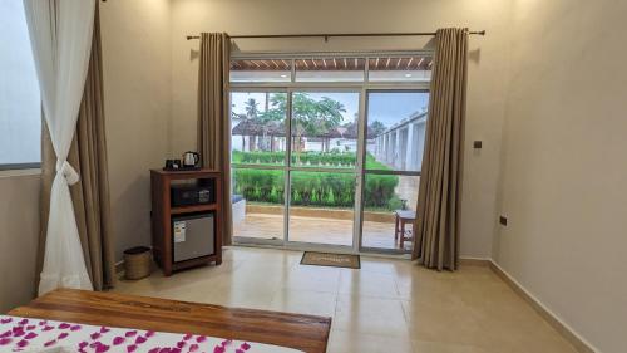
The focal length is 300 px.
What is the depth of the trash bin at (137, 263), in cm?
288.1
